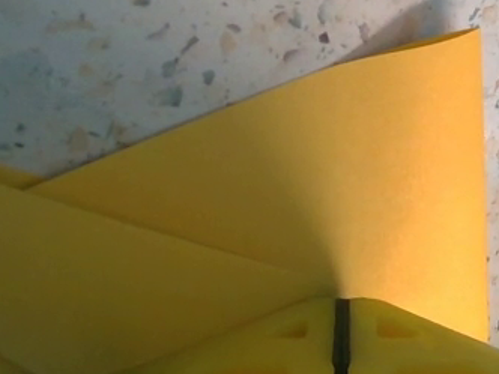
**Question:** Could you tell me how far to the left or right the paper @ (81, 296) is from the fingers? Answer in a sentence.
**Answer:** Measured left/right from the fingertips, the paper @ (81, 296) sits 2.9 centimeters left.

